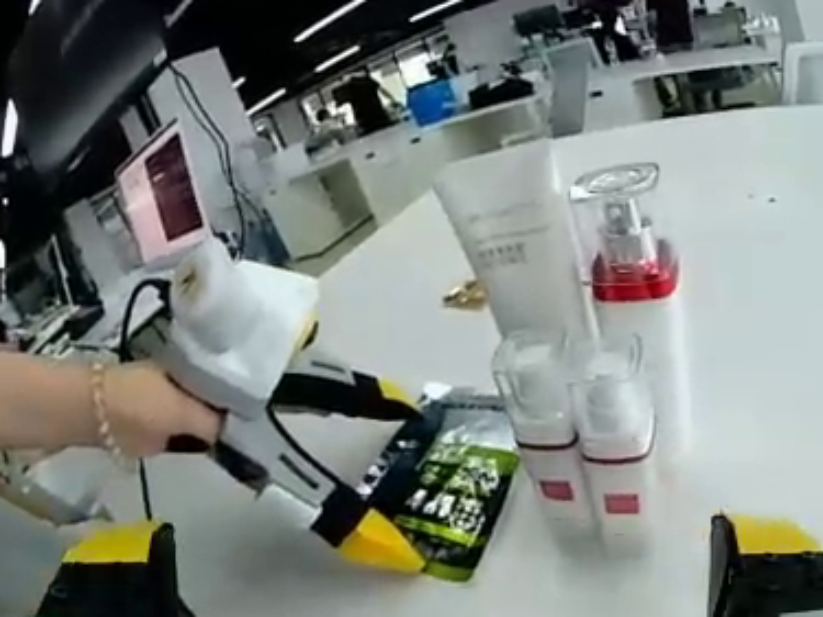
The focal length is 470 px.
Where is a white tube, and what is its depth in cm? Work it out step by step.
Pixel: (503, 200)
Edges: (470, 261), (572, 233)
Size in pixels = sqrt((572 - 470)^2 + (261 - 233)^2) = 106 px
Actual size: about 5.0 cm
Depth = focal length * actual size / size in pixels = 470 * 5.0 / 106 = 22.2 cm
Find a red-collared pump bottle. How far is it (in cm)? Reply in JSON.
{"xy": [635, 271], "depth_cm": 18.0}
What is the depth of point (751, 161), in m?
0.555
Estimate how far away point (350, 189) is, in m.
3.895
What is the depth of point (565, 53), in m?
2.802
